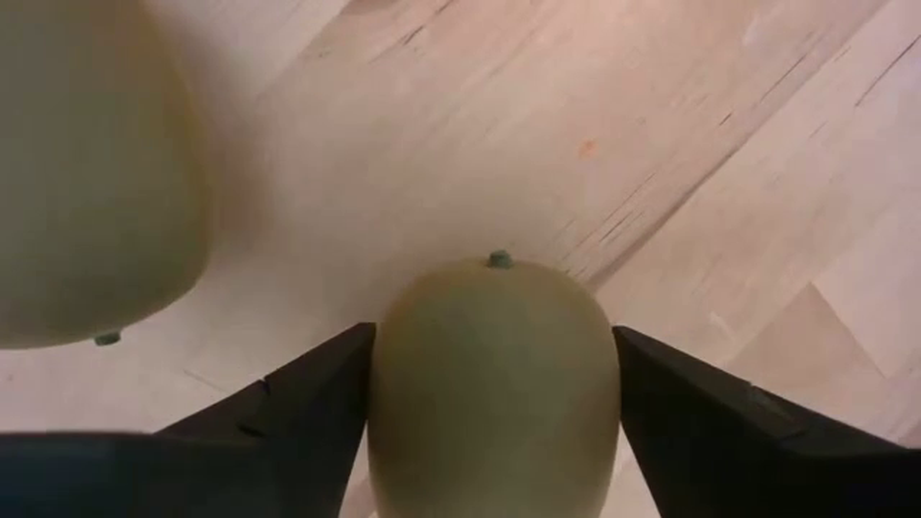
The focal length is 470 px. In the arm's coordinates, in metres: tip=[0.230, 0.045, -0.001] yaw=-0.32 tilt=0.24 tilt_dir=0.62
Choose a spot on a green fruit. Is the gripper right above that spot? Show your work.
Green fruit: pixel (490, 376)
Going straight down, the gripper lands at: (501, 340)
Offset right in the image ≈ -0.009 m
Offset up in the image ≈ 0.004 m
Image right, in the arm's axes = (cos(yaw), sin(yaw)) = (cos(-0.32), sin(-0.32)) = (0.949, -0.315)
Image up, in the arm's axes = (-sin(yaw), cos(yaw)) = (0.315, 0.949)
Move = offset right × image right + offset up × image up = -0.009 × (0.949, -0.315) + 0.004 × (0.315, 0.949) = (-0.007, 0.007) m
Goal = tip + move = (0.230, 0.045) + (-0.007, 0.007) = (0.223, 0.052) m
Length of the move = √((-0.007)² + 0.007²) = 0.010 m
Lined up (within 0.02 m)? 0.010 < 0.02, so yes
